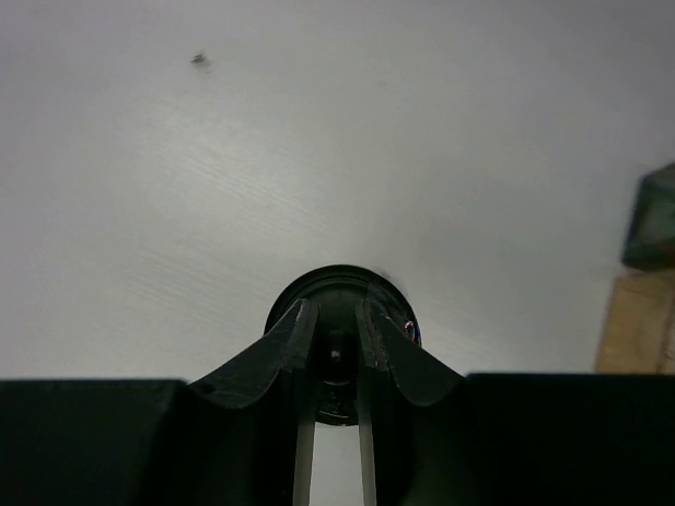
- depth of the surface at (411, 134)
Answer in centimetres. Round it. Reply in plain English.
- About 33 centimeters from the camera.
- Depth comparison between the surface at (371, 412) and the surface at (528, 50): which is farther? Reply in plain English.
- The surface at (528, 50) is further away.
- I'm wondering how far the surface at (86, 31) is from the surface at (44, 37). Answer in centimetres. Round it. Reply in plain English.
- Roughly 3 centimeters in a straight line.
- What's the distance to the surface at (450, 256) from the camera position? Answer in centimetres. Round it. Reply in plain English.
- It's about 32 centimeters away.
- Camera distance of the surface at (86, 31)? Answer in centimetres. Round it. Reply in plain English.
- About 33 centimeters from the camera.
